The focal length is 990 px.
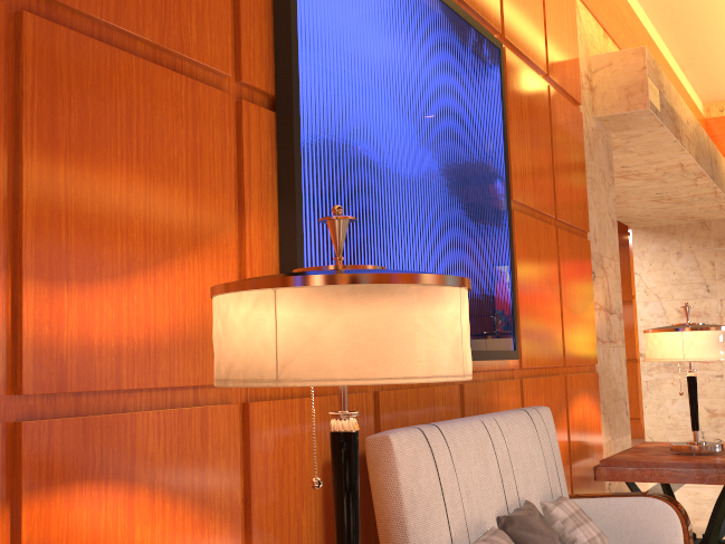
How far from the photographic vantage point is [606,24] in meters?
7.27

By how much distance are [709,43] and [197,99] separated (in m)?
8.68

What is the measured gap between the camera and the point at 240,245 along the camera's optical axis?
8.48 feet

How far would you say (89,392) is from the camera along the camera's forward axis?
79.8 inches

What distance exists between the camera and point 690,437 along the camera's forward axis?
40.1 ft

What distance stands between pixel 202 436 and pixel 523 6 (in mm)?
3569

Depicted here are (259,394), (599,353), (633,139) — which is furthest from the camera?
(633,139)

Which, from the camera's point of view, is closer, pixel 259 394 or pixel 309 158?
pixel 259 394

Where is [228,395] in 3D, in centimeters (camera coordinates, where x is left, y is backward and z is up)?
(34, -249, -31)

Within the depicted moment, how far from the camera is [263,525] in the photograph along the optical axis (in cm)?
256

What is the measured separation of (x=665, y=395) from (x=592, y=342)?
686 centimetres

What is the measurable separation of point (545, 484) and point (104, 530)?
217 cm

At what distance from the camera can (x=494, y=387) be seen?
4314mm

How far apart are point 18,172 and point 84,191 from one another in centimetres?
18

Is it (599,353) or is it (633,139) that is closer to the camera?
(599,353)

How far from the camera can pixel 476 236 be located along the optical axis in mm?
4088

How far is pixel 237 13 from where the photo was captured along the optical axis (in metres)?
2.64

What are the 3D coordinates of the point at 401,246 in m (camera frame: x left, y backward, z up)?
(-0.13, -3.38, 0.09)

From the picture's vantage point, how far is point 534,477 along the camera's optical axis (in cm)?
368

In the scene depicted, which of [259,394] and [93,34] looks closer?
[93,34]

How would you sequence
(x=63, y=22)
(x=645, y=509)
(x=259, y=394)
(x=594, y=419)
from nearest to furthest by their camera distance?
(x=63, y=22) → (x=259, y=394) → (x=645, y=509) → (x=594, y=419)

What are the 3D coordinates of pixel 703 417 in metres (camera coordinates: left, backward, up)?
(-4.06, -12.19, -1.73)

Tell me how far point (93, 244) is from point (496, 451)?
183 cm
